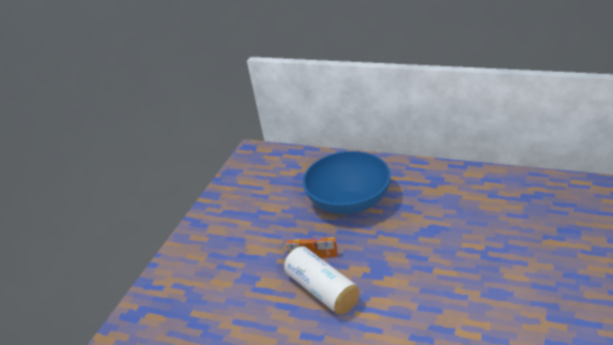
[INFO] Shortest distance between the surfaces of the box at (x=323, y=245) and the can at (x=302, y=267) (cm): 1
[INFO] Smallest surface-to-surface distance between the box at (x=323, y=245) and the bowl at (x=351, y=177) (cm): 6
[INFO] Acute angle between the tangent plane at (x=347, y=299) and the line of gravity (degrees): 1
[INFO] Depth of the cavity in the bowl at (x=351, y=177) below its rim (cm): 6
